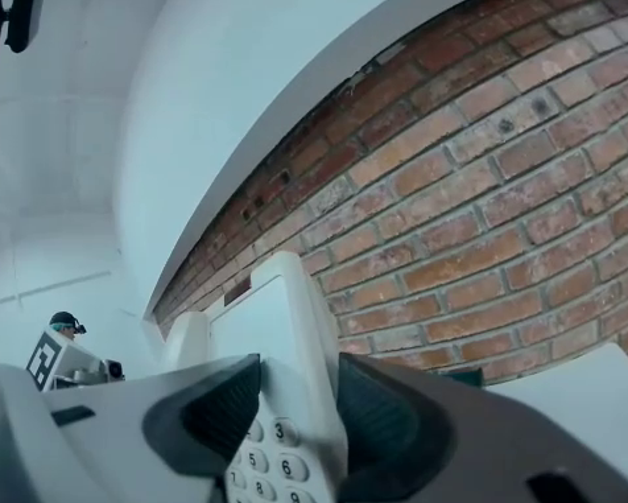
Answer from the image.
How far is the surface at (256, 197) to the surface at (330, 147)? 269 millimetres or so.
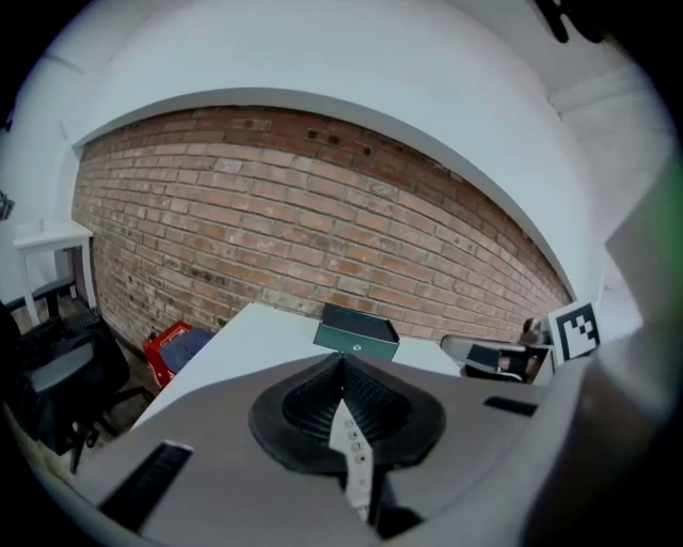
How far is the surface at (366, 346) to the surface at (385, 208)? 449 millimetres or so.
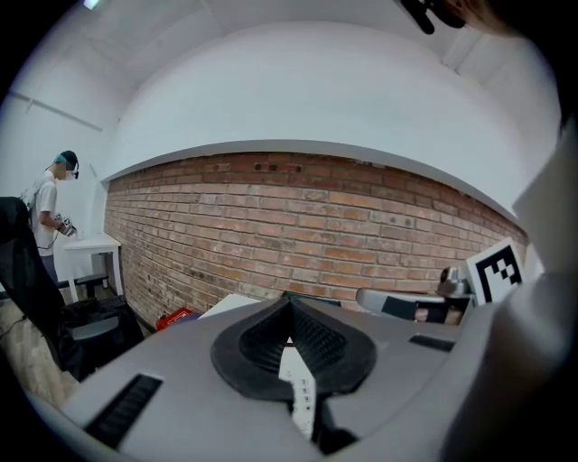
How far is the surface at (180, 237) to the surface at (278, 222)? 608 millimetres or so.
